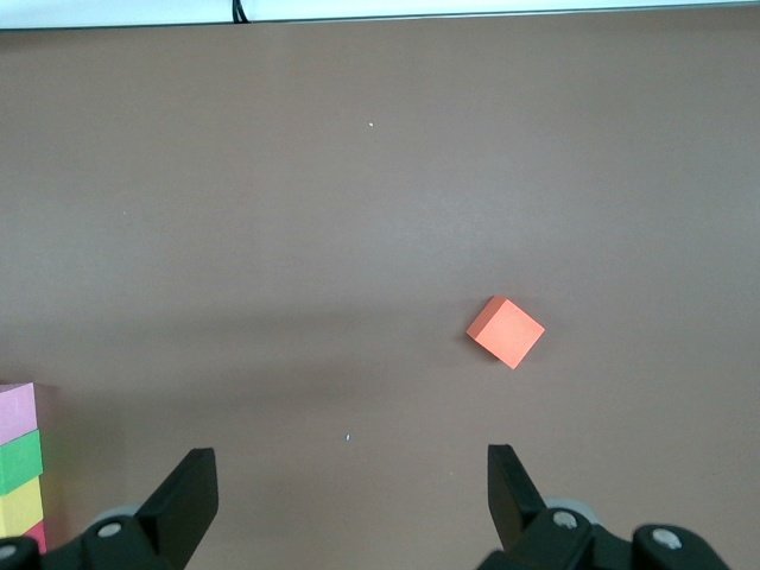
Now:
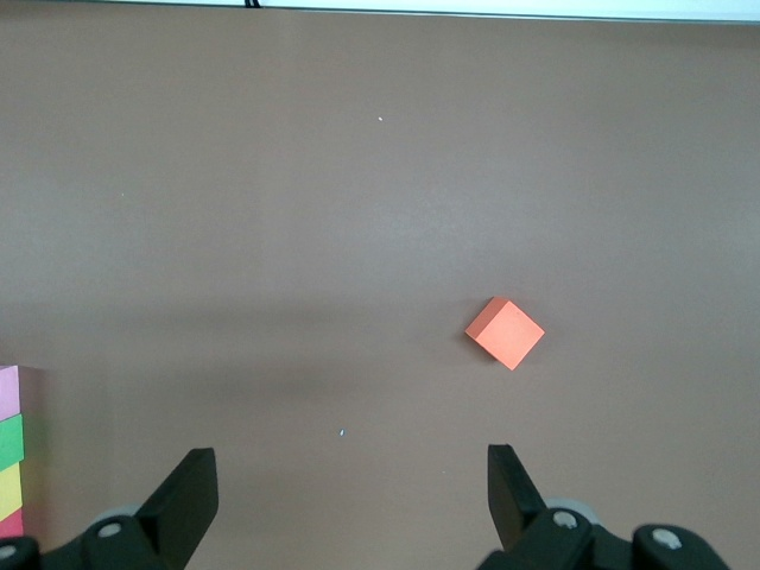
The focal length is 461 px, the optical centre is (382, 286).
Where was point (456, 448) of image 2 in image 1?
[463, 448]
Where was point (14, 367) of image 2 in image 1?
[30, 384]
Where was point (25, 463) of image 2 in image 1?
[44, 477]
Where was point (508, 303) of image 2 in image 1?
[507, 301]
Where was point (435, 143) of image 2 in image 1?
[427, 145]
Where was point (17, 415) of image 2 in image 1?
[34, 430]
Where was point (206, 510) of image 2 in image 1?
on the gripper
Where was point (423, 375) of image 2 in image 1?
[426, 377]
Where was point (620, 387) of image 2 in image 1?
[627, 382]
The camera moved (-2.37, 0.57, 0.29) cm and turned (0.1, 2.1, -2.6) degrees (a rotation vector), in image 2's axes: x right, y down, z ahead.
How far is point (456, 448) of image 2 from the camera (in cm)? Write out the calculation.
In image 1: (463, 448)
Lens distortion: small
Corrected for the turn = (463, 448) rotated by (-0.1, -2.1, 2.6) degrees = (438, 451)
Parallax in x = 438 - 456 = -18 px
Pixels from centre = 438 - 382 = 56 px
Depth = (focal length × move right - pixels from centre × move ahead) / parallax = (461 × (-2.37) - 56 × 0.29) / (-18) = (-1092.57 - 16.24) / (-18) = -1108.81 / (-18) = 61.6 cm
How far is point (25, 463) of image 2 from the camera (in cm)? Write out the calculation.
In image 1: (44, 477)
Lens distortion: small
Corrected for the turn = (44, 477) rotated by (-0.1, -2.1, 2.6) degrees = (8, 467)
Parallax in x = 8 - 25 = -17 px
Pixels from centre = 8 - 382 = -374 px
Depth = (focal length × move right - pixels from centre × move ahead) / parallax = (461 × (-2.37) - (-374) × 0.29) / (-17) = (-1092.57 - (-108.46)) / (-17) = -984.11 / (-17) = 57.9 cm
